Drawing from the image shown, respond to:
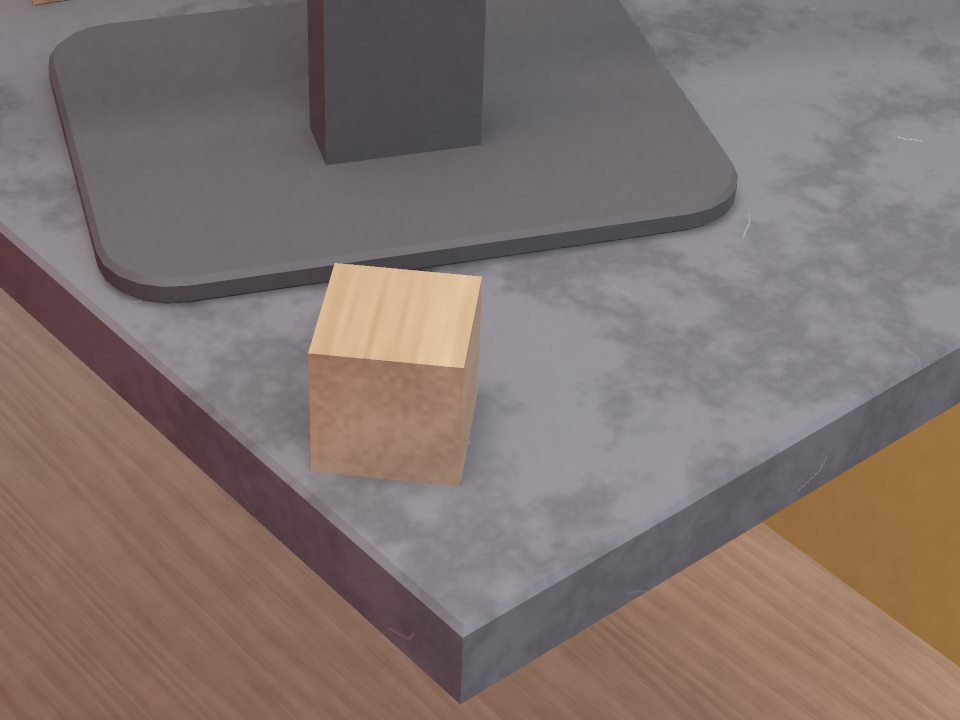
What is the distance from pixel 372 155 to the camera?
0.74 meters

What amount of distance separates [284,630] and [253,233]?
1049 mm

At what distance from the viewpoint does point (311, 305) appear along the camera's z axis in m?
0.69

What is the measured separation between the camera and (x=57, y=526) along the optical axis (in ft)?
5.92

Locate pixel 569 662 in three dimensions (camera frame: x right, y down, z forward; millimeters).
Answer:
(70, 238, 1697)

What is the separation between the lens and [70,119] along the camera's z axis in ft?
2.47

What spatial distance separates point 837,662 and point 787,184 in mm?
1015

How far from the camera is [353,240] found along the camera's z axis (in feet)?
2.30

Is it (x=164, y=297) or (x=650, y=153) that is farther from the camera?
(x=650, y=153)

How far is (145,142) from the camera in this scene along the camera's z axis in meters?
0.74

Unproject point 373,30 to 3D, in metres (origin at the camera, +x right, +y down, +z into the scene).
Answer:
(-0.035, -0.108, 0.708)

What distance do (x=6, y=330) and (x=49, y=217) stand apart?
1.32 m

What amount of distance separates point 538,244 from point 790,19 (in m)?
0.19

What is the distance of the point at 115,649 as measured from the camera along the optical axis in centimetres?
169.4

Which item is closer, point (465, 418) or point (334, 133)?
point (465, 418)

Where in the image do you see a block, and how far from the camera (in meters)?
(394, 374), 0.600 meters

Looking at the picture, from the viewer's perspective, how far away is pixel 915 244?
72.6 cm
